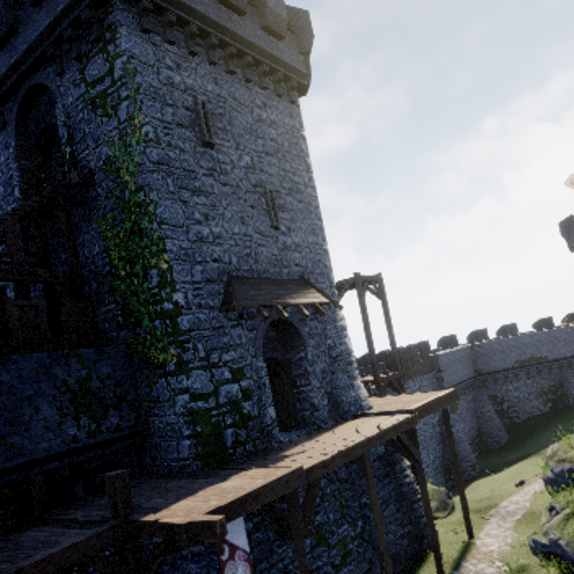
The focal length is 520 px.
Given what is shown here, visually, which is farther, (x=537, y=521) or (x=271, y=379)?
(x=537, y=521)

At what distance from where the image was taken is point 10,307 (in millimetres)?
13166

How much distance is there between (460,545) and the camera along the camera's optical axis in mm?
20609

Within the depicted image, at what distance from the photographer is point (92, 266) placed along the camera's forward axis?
16.3m

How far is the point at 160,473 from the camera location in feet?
47.2

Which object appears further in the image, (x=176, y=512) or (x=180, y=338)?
(x=180, y=338)

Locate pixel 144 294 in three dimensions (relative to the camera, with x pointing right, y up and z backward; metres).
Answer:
(-4.20, -0.25, -14.78)

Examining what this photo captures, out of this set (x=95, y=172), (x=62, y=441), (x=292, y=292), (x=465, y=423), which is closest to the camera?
(x=62, y=441)

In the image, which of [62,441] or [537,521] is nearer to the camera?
[62,441]

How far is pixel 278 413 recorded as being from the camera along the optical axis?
19.4 metres

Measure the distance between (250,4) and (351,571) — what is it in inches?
813

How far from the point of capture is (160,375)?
1460 cm

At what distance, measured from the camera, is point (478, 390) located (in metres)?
45.7

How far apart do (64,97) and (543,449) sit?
36918 mm

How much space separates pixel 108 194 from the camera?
15841mm

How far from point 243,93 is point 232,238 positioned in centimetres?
611

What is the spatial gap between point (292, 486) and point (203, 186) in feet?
31.6

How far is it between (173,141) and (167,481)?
1004 cm

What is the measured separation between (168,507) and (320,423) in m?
9.41

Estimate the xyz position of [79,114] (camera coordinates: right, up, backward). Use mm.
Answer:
(-6708, 5414, -16617)

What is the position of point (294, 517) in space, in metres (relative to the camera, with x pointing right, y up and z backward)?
(0.14, -5.52, -12.00)

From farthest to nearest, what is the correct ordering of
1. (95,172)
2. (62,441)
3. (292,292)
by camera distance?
1. (292,292)
2. (95,172)
3. (62,441)

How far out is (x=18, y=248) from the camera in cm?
1453
